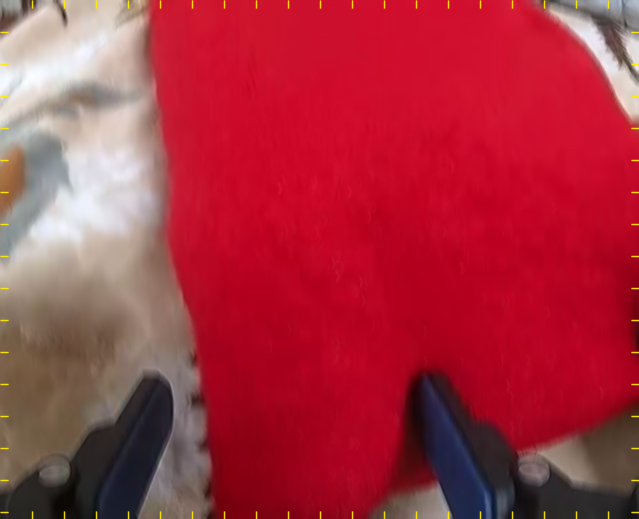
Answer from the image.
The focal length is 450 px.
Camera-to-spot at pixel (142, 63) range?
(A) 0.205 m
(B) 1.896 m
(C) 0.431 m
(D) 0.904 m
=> A
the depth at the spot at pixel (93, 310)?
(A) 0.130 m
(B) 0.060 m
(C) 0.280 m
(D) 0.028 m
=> A
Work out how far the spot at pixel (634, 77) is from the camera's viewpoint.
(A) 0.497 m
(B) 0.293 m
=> B
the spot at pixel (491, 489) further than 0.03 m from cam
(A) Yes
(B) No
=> A
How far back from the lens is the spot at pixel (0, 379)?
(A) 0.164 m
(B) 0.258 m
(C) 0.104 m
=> C
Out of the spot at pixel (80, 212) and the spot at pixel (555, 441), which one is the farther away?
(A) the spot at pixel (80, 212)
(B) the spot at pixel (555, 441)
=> A
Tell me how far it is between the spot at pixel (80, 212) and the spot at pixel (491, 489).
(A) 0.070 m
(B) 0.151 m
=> B
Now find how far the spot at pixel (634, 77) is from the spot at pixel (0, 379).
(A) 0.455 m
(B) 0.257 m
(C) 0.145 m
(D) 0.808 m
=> A
